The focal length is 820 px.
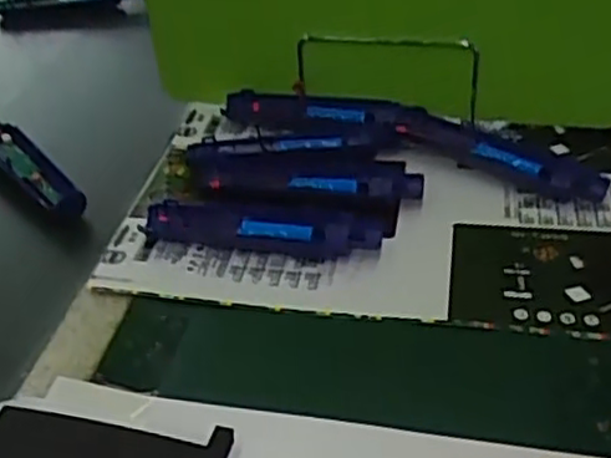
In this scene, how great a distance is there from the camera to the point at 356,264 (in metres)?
0.56

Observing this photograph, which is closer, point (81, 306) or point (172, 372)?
point (172, 372)

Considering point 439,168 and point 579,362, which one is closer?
point 579,362

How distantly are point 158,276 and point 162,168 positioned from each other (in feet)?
0.46

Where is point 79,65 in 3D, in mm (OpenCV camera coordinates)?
(-318, -230, 1136)

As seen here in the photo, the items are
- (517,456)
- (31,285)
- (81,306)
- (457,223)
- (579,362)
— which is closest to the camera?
(517,456)

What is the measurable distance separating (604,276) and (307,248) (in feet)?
0.63

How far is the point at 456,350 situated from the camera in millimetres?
493

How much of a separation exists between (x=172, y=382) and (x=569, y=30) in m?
0.51

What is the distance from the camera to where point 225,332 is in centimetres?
51.7

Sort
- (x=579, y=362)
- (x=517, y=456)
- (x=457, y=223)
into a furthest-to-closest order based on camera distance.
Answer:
(x=457, y=223) → (x=579, y=362) → (x=517, y=456)

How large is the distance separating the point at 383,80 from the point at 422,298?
31.1cm

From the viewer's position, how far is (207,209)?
0.59m

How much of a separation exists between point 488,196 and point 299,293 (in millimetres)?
175

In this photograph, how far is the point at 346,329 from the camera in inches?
20.28

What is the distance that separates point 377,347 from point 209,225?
0.16m

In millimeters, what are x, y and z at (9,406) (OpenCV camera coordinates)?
(-167, 100, 455)

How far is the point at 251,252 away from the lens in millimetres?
569

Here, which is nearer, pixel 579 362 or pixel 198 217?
pixel 579 362

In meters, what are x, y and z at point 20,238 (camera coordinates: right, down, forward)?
(-0.232, 0.008, 0.656)

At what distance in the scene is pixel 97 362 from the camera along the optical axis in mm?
498

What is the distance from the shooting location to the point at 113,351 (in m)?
0.50

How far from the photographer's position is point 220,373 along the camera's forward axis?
0.48m
